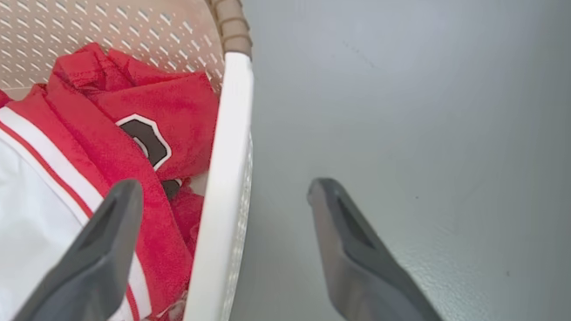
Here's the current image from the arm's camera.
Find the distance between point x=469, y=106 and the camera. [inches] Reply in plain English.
About 10.8 inches.
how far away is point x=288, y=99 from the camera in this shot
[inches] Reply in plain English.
11.3 inches, roughly.
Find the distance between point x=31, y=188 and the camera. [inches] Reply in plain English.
Around 8.3 inches.
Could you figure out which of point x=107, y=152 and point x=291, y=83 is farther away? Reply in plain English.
Looks like point x=291, y=83.
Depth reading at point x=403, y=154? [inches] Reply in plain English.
It's 10.7 inches away.
